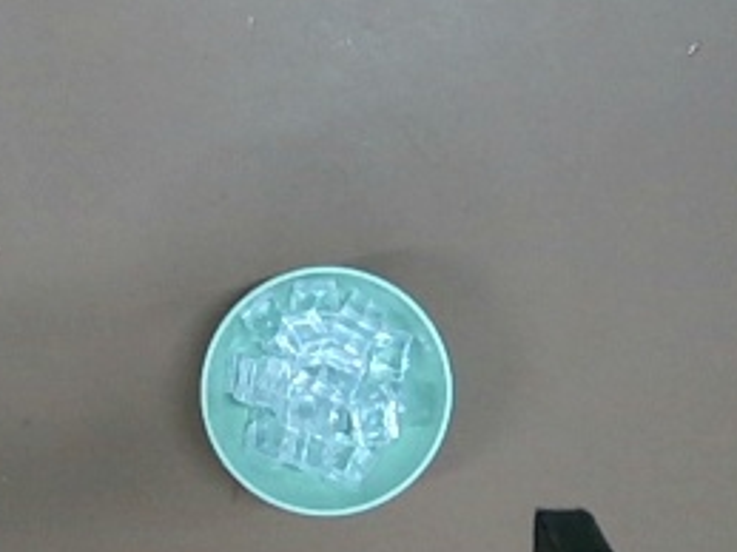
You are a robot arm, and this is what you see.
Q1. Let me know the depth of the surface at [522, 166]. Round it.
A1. About 65 cm.

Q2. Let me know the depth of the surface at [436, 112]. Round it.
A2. About 64 cm.

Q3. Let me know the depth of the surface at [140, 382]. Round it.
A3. About 64 cm.

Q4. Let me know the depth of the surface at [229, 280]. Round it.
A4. About 64 cm.

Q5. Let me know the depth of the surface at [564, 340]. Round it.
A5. About 66 cm.

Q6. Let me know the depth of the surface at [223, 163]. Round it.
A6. About 63 cm.

